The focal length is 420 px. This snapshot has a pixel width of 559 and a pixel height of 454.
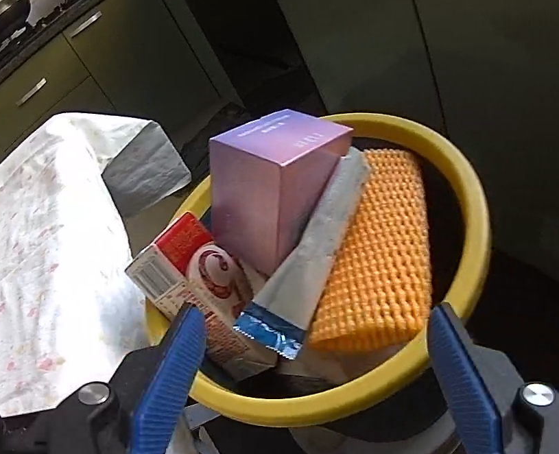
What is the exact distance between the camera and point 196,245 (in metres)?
0.282

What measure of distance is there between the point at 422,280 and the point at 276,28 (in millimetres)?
863

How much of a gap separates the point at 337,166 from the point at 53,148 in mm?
348

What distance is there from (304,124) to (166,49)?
5.023 ft

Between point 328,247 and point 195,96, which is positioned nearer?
point 328,247

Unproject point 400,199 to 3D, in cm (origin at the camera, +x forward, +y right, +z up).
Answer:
(25.2, 7.4, 1.6)

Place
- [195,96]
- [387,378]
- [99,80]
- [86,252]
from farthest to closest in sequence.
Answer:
[195,96], [99,80], [86,252], [387,378]

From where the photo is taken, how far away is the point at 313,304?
0.784ft

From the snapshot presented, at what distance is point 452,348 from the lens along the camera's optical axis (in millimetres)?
95

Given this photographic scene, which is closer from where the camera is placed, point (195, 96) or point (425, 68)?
point (425, 68)

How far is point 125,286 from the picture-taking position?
0.328 metres

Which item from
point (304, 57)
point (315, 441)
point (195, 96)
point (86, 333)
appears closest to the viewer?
point (86, 333)

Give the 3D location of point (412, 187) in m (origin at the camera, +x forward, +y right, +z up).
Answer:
(0.258, 0.084, 0.025)

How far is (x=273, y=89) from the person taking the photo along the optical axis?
48.86 inches

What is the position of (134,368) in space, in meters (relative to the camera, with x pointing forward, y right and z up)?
(0.092, -0.035, -0.034)

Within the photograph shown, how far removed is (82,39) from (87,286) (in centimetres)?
147.6

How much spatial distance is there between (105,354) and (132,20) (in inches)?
61.43

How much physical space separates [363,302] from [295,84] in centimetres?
96.7

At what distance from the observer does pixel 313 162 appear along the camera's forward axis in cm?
23.8

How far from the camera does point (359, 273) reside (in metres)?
0.230

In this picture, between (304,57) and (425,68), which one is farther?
(304,57)

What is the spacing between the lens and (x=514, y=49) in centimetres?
42.8

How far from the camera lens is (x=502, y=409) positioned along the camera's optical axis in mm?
70
